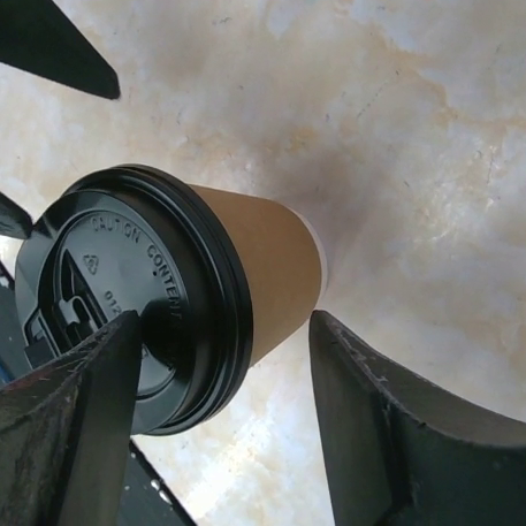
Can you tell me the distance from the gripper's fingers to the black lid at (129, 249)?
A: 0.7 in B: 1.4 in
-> B: 1.4 in
